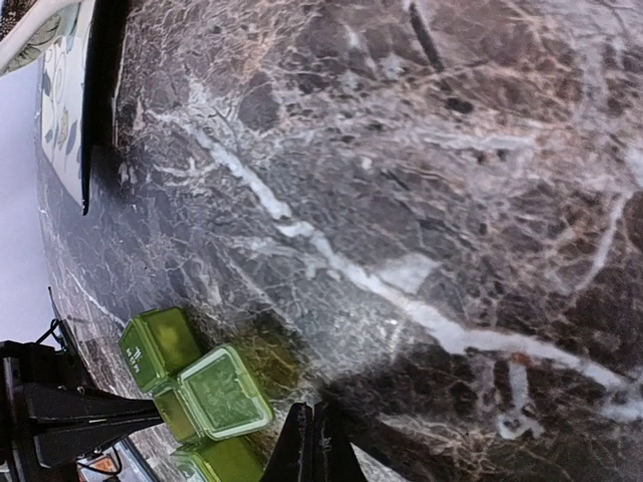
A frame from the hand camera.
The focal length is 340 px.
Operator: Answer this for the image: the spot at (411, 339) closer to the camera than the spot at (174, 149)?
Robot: yes
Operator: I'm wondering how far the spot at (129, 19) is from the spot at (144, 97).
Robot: 6cm
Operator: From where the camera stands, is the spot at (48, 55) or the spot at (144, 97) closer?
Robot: the spot at (144, 97)
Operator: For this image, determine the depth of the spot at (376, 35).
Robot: 6cm
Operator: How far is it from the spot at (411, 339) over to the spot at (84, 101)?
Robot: 18cm
